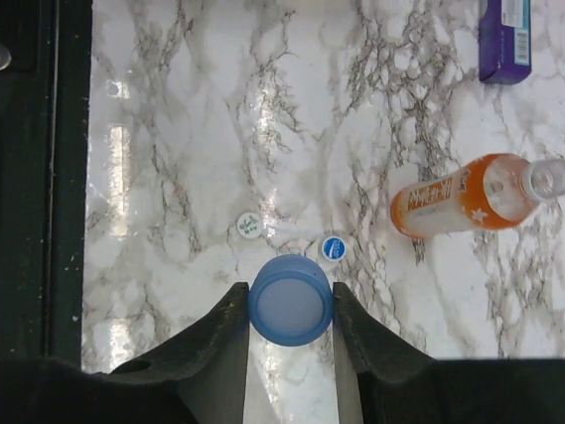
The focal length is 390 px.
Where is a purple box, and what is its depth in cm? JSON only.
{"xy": [506, 40], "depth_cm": 47.9}
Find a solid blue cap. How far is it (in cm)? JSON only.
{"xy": [290, 298], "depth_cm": 14.1}
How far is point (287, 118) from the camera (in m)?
0.455
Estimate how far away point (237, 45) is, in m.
0.447
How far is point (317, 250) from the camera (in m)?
0.455
